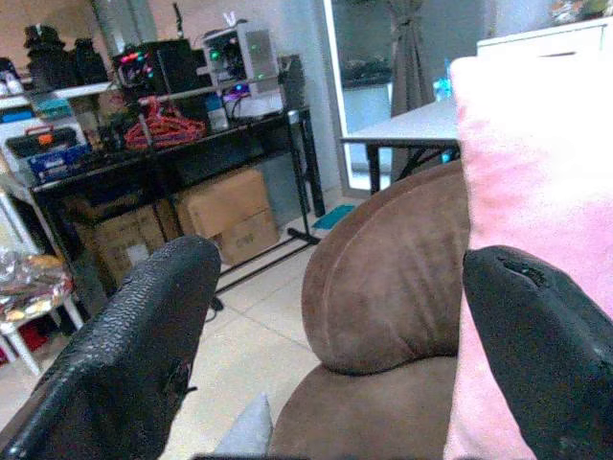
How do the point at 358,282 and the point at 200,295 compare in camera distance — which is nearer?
the point at 200,295

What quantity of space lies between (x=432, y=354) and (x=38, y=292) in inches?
55.73

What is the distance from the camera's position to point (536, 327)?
0.236 feet

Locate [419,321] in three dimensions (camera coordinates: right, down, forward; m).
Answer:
(0.198, 0.163, 0.705)

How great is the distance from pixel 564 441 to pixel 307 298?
64.9 centimetres

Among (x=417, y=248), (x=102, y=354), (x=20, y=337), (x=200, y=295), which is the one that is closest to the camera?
(x=102, y=354)

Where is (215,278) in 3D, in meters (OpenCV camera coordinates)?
(-0.024, 0.012, 0.100)

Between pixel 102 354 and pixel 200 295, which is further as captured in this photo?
pixel 200 295

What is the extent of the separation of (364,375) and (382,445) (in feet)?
0.526

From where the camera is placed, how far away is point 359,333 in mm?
687

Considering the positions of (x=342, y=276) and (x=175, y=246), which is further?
(x=342, y=276)

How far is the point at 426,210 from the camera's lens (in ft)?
2.295

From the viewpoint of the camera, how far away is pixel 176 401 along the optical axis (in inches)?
2.95

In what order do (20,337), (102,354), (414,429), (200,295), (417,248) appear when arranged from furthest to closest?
(20,337)
(417,248)
(414,429)
(200,295)
(102,354)

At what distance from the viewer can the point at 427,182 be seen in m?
0.724

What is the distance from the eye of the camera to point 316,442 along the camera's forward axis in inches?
23.74

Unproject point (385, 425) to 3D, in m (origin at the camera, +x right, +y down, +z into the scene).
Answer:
(0.116, 0.299, 0.596)

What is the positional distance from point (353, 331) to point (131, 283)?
645mm

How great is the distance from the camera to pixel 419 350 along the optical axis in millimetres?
725

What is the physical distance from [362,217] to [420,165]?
1.644 feet

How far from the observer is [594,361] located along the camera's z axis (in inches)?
2.45

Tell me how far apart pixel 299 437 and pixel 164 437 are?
24.64 inches

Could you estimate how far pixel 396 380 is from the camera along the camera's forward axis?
68.9 centimetres
